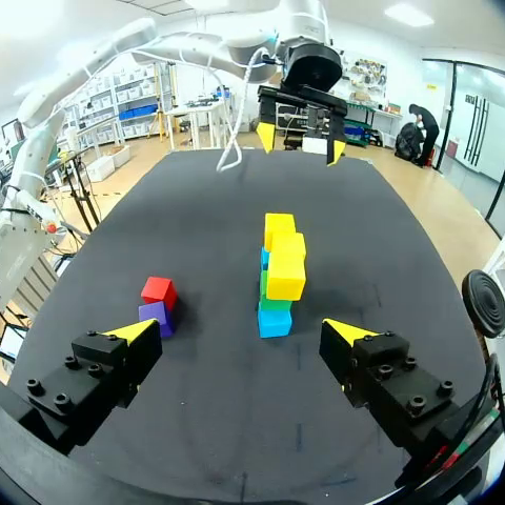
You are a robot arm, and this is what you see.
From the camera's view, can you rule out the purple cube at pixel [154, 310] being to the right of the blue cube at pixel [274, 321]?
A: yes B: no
A
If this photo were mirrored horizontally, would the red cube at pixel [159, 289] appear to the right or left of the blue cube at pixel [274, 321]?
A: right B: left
A
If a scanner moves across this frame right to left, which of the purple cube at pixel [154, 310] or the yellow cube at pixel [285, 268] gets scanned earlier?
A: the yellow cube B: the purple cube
A
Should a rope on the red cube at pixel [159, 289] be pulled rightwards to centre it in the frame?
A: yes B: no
A
